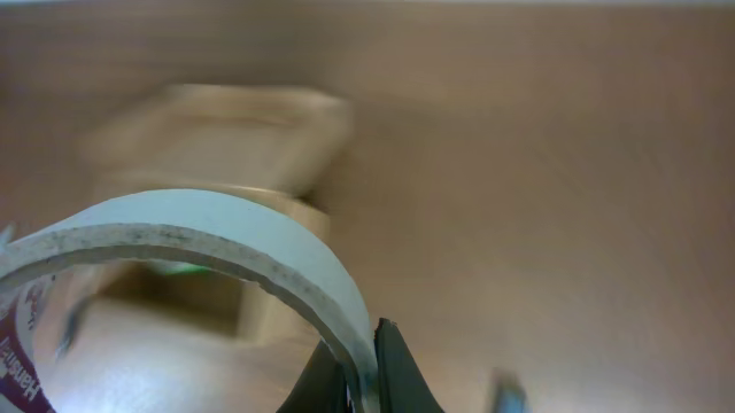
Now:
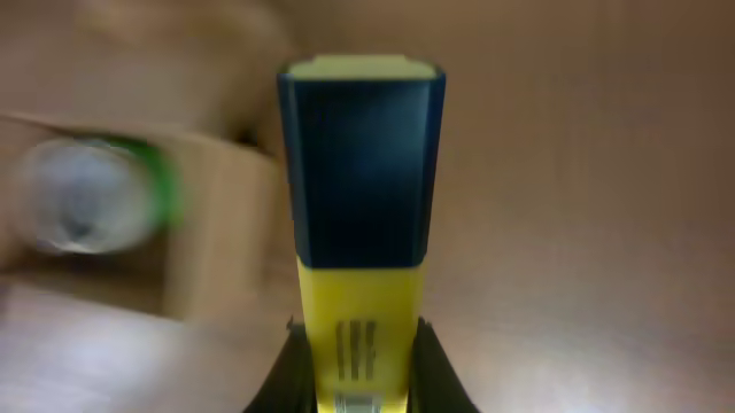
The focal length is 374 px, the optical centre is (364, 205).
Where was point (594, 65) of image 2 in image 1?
[588, 150]
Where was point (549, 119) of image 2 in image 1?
[554, 191]
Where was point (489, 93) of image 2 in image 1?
[504, 170]
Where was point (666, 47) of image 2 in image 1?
[644, 138]
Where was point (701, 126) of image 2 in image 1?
[679, 200]
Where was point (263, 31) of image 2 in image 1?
[324, 118]
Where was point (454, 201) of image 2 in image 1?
[477, 256]
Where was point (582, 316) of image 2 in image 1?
[593, 361]
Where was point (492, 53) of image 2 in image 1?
[505, 139]
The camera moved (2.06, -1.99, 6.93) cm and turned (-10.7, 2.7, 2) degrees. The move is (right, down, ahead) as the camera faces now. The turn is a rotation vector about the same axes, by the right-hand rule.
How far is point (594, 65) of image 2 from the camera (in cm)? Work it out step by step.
In image 1: (588, 150)
Lens distortion: small
Without the rotation = (588, 150) rotated by (10.7, -2.7, -2) degrees = (571, 70)
Parallax in x = 571 - 594 = -23 px
Pixels from centre = 571 - 364 = 207 px
Depth = (focal length × move right - pixels from centre × move ahead) / parallax = (374 × 2.06 - 207 × 6.93) / (-23) = (770.44 - 1434.51) / (-23) = -664.07 / (-23) = 28.9 cm
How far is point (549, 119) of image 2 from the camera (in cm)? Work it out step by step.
In image 1: (554, 191)
Lens distortion: small
Without the rotation = (554, 191) rotated by (10.7, -2.7, -2) degrees = (535, 114)
Parallax in x = 535 - 549 = -14 px
Pixels from centre = 535 - 364 = 171 px
Depth = (focal length × move right - pixels from centre × move ahead) / parallax = (374 × 2.06 - 171 × 6.93) / (-14) = (770.44 - 1185.03) / (-14) = -414.59 / (-14) = 29.6 cm
